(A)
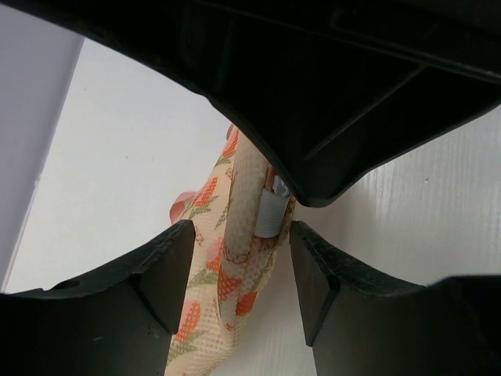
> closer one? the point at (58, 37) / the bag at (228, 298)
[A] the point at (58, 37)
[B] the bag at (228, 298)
B
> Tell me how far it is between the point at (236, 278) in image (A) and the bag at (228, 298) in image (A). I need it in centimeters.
1.7 centimetres
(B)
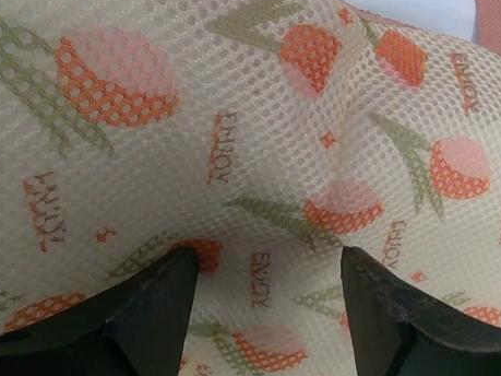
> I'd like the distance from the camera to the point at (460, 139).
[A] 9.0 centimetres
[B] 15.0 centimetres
B
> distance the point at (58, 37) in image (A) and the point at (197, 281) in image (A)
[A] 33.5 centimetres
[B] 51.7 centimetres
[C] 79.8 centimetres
B
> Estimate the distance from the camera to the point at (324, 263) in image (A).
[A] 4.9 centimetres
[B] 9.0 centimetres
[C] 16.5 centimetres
B
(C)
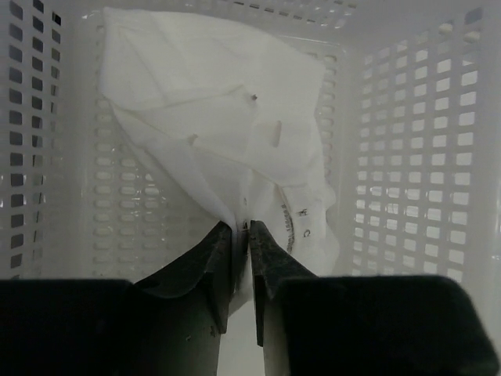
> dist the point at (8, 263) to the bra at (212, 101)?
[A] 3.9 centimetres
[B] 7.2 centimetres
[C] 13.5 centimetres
C
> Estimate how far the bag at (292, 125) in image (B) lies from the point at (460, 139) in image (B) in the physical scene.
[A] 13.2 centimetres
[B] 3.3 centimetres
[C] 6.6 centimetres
C
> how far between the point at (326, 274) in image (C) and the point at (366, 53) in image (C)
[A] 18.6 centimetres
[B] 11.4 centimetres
A
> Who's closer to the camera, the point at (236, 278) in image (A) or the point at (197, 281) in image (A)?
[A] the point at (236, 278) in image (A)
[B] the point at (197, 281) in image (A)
A
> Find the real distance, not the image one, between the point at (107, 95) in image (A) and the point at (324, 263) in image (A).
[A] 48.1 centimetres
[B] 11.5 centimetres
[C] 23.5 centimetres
A
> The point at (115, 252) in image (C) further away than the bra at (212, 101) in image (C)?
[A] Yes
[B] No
A
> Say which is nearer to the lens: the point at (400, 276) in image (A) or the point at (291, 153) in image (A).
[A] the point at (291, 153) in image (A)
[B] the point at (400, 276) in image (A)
A
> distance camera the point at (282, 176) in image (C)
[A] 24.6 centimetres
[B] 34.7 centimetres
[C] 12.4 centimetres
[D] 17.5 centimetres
D
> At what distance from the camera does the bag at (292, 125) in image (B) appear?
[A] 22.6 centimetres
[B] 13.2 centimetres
B
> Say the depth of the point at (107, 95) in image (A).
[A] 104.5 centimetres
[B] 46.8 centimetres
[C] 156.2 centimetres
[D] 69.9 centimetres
B
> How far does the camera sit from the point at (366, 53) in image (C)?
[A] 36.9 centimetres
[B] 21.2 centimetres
B
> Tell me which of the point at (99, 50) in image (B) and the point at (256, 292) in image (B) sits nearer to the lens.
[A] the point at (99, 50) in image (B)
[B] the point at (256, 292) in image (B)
A
